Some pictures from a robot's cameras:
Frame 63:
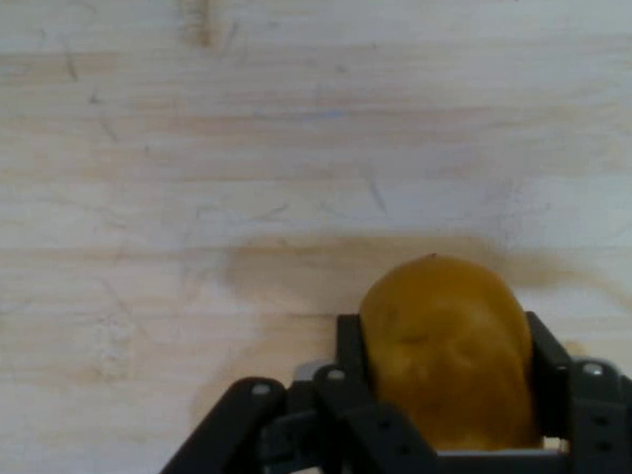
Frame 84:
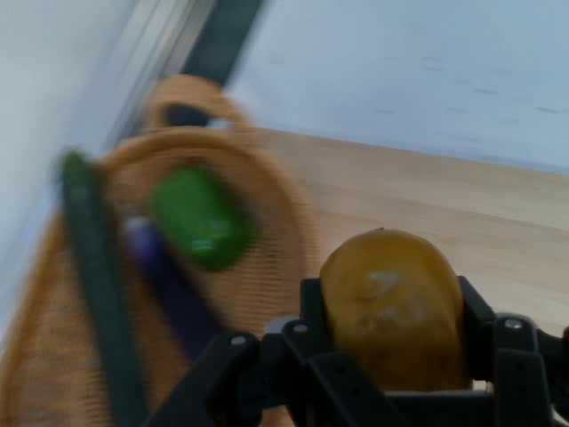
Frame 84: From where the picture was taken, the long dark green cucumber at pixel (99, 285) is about 16.5 in away.
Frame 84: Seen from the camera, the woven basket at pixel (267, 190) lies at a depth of 18.0 in.
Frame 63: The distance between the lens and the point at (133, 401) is 9.5 in.
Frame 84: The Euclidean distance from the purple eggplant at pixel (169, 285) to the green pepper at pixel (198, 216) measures 3.2 in.
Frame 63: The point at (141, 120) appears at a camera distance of 9.5 in.
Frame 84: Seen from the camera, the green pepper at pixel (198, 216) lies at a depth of 17.1 in.
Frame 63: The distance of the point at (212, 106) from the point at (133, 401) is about 4.4 in.
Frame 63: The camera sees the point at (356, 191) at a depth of 9.2 in.
